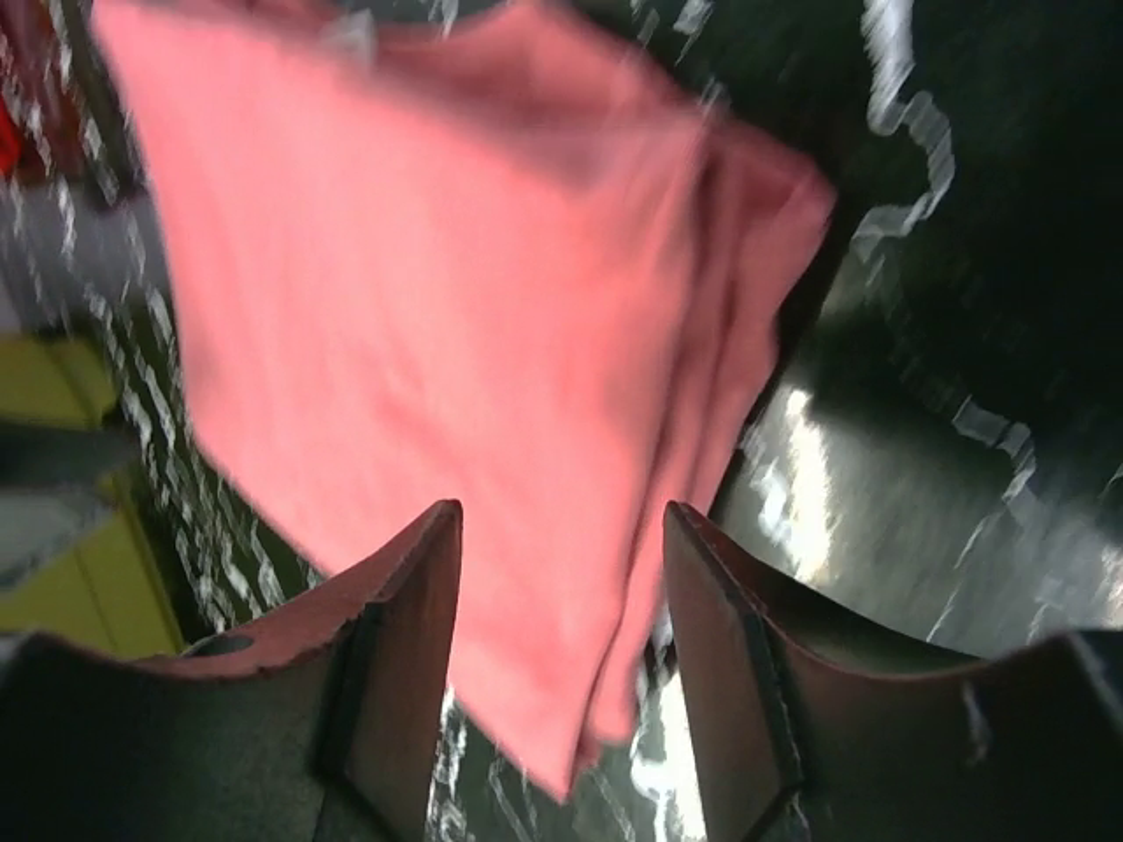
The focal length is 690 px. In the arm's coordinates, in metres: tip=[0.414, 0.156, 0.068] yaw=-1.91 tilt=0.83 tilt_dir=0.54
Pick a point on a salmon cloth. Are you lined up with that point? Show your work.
Salmon cloth: at (485, 272)
Spot straight below the gripper: (637, 473)
Gap right in the picture ≈ -0.043 m
Gap up in the picture ≈ 0.045 m
Picture right, in the arm's axes = (cos(yaw), sin(yaw)) = (cos(-1.91), sin(-1.91)) = (-0.333, -0.943)
Picture up, in the arm's axes = (-sin(yaw), cos(yaw)) = (0.943, -0.333)
Move = gap right · picture right + gap up · picture up = -0.043 · (-0.333, -0.943) + 0.045 · (0.943, -0.333) = (0.057, 0.026) m
New position = tip + move = (0.414, 0.156) + (0.057, 0.026) = (0.471, 0.182) m
Distance to move = √(0.057² + 0.026²) = 0.063 m
Lined up (within 0.02 m)? 0.063 ≥ 0.02, so no
